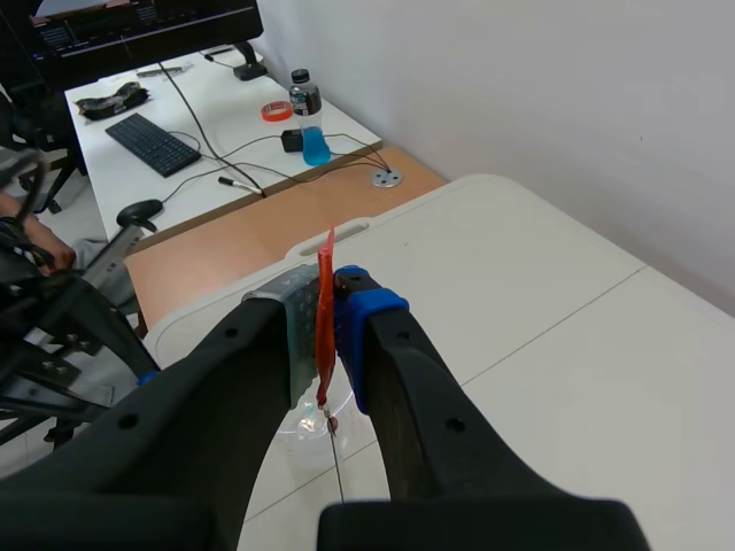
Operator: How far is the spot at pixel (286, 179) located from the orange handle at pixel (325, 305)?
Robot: 102.6 centimetres
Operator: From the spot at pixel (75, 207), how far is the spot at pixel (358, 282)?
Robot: 282.8 centimetres
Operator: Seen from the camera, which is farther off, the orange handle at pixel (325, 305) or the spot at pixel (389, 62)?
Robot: The spot at pixel (389, 62)
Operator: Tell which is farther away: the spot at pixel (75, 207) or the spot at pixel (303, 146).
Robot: The spot at pixel (75, 207)
